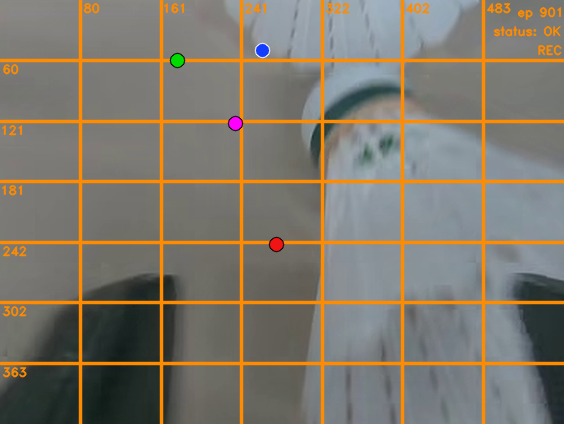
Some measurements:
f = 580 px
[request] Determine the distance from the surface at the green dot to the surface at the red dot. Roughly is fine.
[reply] Roughly 2 inches
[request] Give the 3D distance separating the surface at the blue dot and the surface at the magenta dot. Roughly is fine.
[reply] Roughly 1 inch
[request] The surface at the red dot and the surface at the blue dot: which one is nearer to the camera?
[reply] The surface at the red dot
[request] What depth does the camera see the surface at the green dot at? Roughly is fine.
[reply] Roughly 6 inches
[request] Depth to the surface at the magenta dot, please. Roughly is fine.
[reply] Roughly 5 inches
